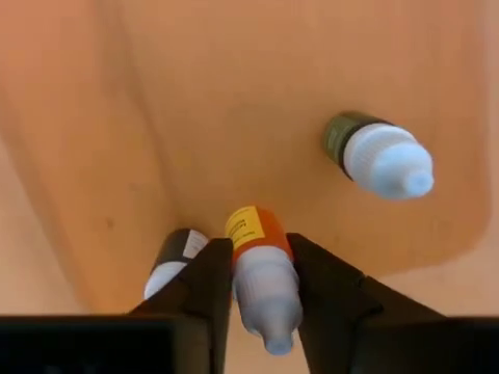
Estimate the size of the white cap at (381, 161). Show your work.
True span ~ 2.1 cm
Edges: (344, 161), (431, 161)
Apparent span = 431 - 344 = 87 px
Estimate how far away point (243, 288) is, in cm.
7.9
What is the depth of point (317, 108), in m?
0.110
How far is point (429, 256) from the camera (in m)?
0.127
